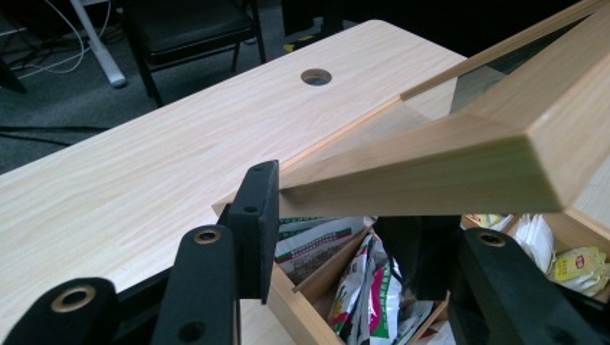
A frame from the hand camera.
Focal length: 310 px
**Question:** What distance separates the point at column 253, row 75 from the camera?
**Answer:** 50.0 centimeters

**Question:** Give the depth of the point at column 23, row 84 relative to the camera.
**Answer:** 149.9 centimeters

**Question:** Estimate the distance between the camera and the point at column 115, row 143.
**Answer:** 39.6 centimeters

**Question:** Determine whether the point at column 325, row 15 or the point at column 364, row 222 is closer to the camera.
**Answer:** the point at column 364, row 222

**Question:** How far is the point at column 153, row 247 from where the picture was taken?
**Answer:** 30.3 centimeters

**Question:** What is the true 3D distance from the point at column 364, row 222 to the point at column 23, row 84?
**Answer:** 194.4 centimeters

**Question:** how far between the point at column 253, row 75 and the point at column 325, row 15
**Answer:** 126.9 centimeters

